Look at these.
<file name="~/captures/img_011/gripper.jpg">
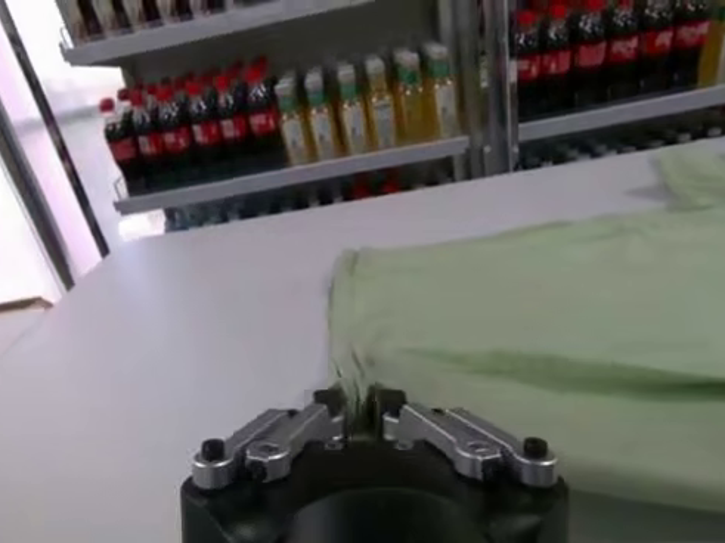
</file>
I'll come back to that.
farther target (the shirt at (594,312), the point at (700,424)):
shirt at (594,312)
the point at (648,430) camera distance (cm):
29.7
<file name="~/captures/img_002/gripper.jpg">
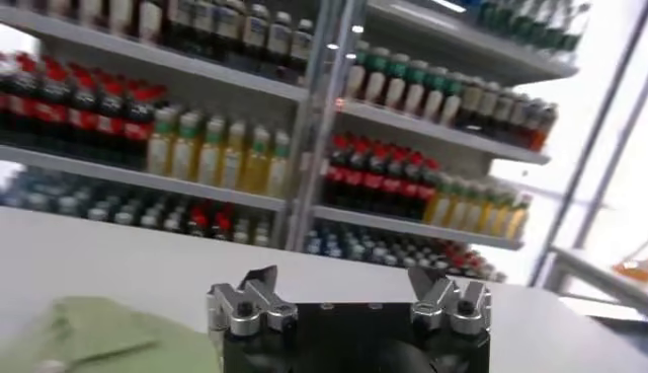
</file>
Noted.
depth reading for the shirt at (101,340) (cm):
29.7
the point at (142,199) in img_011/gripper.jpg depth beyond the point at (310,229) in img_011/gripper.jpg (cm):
56.8
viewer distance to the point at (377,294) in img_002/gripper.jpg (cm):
54.4
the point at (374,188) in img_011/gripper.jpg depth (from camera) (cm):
132.8
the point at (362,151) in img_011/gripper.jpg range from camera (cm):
118.7
